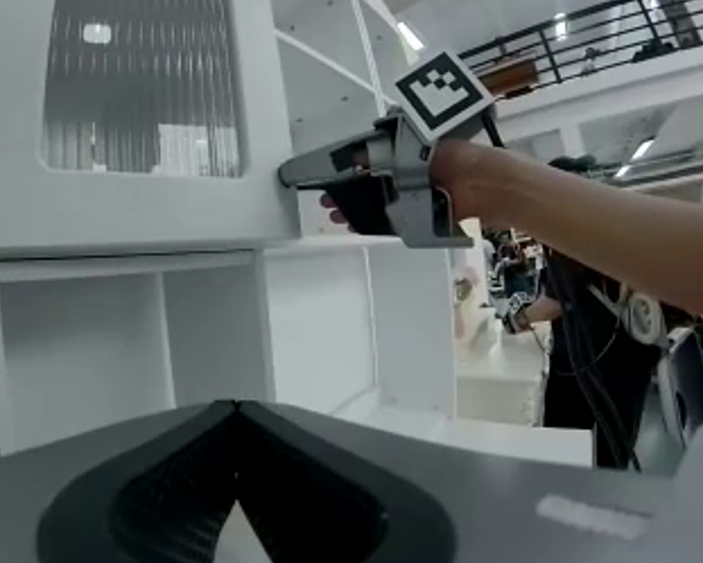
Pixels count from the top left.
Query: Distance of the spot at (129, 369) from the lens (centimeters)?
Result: About 43.7 centimeters from the camera.
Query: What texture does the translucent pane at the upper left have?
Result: Vertical ribbing
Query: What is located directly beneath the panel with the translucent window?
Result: Open white shelf compartments are located directly beneath the panel.
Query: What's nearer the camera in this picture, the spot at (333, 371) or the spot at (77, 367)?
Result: That would be the spot at (77, 367).
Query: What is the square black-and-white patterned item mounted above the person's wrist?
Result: It is a fiducial marker, similar to a QR code.
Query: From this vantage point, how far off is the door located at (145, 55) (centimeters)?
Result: Estimated at 23.4 centimeters.
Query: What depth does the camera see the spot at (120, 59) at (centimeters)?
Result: About 21.5 centimeters.
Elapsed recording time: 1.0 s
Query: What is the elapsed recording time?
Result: The elapsed recording time is 1.0 s.
